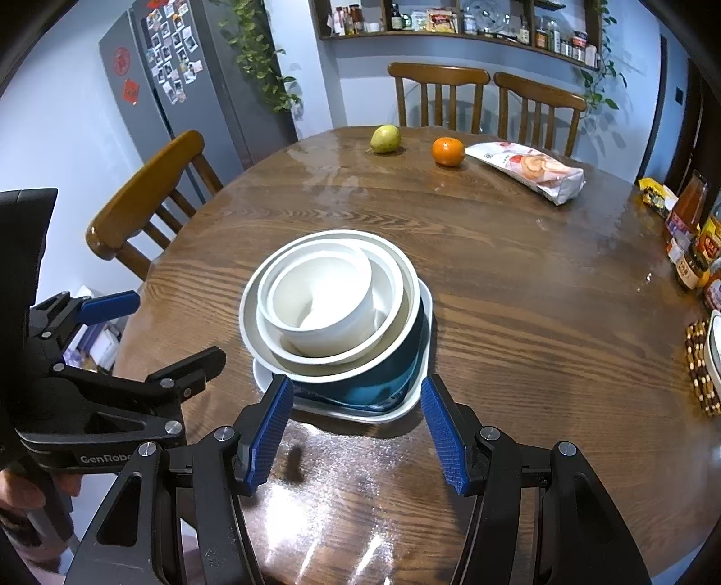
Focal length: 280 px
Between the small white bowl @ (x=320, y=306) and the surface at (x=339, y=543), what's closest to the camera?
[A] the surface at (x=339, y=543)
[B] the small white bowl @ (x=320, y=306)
A
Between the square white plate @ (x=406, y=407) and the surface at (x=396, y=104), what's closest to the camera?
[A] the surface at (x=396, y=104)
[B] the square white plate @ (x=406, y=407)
B
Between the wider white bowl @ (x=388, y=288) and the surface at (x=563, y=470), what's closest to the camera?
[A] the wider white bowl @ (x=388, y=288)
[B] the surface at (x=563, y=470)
B
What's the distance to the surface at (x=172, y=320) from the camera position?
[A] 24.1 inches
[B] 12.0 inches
B
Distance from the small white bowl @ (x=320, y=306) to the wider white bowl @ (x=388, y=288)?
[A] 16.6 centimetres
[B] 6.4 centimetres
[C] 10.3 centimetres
B
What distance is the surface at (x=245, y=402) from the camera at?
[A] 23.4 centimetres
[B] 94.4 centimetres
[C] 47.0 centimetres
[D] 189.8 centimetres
A
